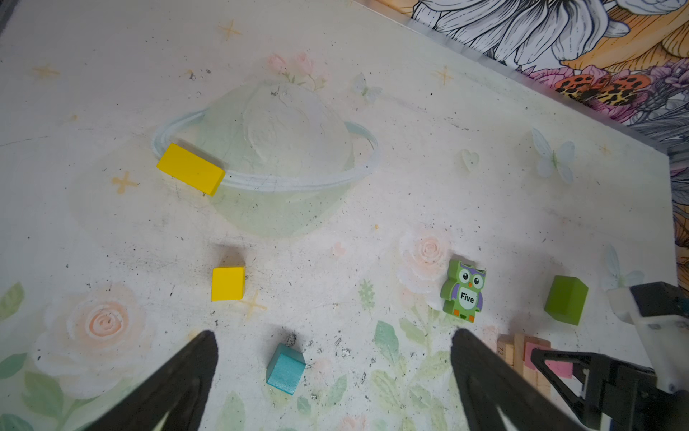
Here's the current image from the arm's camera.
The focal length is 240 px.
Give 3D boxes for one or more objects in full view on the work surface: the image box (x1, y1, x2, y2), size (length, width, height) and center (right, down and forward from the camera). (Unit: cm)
1. teal block: [266, 343, 305, 395]; [3.3, 3.2, 3.1]; [-6.4, 15.1, 26.7] cm

